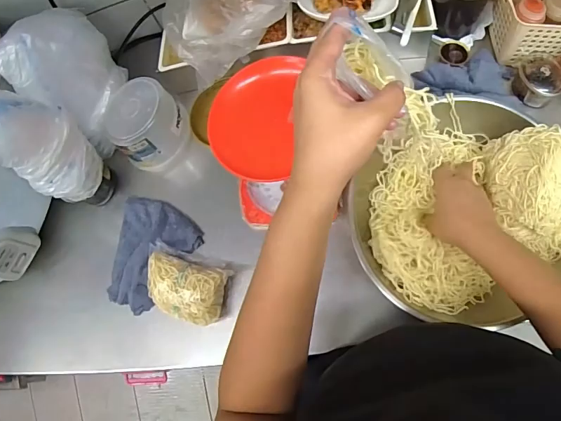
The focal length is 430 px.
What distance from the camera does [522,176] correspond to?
46.5cm

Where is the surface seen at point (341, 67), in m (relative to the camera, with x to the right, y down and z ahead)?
(0.040, -0.108, 0.315)

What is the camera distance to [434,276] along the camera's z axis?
1.651 ft

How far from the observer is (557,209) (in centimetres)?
44.6

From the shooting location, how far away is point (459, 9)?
23.63 inches

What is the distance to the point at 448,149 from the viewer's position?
55.6 cm

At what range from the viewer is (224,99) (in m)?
0.52

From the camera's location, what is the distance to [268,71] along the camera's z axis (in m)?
0.51

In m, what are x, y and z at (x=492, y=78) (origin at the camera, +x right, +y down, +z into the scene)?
(0.323, -0.220, 0.610)

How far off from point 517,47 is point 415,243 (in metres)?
0.36

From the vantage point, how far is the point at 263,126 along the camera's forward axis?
502 millimetres

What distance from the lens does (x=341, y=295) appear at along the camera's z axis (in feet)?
2.00

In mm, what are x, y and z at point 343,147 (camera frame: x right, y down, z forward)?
(41, -41, 284)
